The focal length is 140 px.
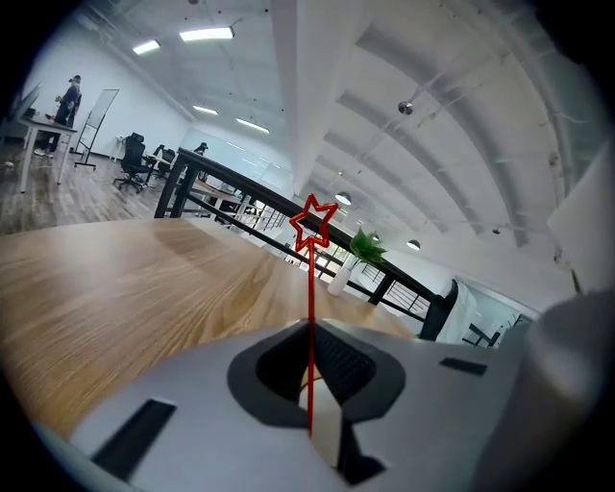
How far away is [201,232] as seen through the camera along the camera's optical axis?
47.1cm

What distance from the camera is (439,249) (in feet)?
13.906

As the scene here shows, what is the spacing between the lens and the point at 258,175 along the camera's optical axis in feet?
15.448

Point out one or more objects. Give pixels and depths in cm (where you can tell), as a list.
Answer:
- thin red stick (310,289)
- outlined star (314,224)
- potted plant (360,253): 48.6 cm

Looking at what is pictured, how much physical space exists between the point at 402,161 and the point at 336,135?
193.2 centimetres

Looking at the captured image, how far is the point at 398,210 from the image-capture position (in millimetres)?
5171

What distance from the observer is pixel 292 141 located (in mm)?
2168

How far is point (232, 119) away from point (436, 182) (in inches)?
256.42

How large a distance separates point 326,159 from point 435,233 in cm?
503.7

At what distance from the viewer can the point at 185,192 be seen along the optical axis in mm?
685

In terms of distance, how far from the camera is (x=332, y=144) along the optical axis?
362.9cm

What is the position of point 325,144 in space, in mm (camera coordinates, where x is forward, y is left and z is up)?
(3969, -541, 3156)

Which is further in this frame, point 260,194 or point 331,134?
point 331,134

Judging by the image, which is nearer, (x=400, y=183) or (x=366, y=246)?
(x=366, y=246)

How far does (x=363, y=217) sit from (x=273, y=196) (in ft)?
22.345

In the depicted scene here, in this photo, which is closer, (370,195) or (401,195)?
(401,195)

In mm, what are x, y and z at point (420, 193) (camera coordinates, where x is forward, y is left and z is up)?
(3620, -3414, 1585)

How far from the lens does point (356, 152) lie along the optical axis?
3668 millimetres
